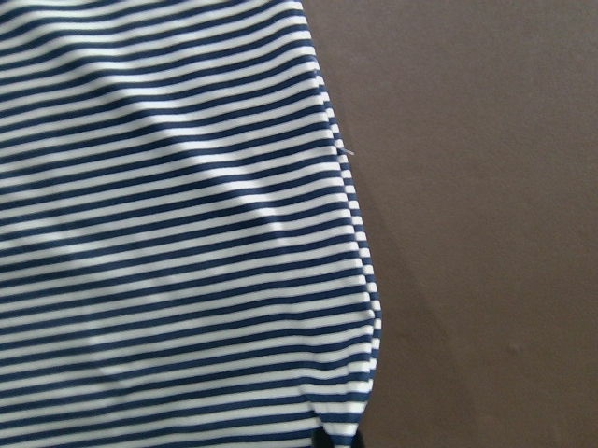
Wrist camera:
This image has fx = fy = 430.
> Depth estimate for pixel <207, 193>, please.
Maybe 169 mm.
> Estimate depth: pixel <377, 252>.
Roughly 169 mm.
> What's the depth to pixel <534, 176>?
The camera is 167 mm from pixel <534, 176>.
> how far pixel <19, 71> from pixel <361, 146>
143 mm or so.
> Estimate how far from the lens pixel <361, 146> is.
Depth: 170 mm.
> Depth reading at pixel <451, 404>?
About 166 mm from the camera.
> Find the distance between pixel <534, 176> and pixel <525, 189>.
About 6 mm, straight-line.
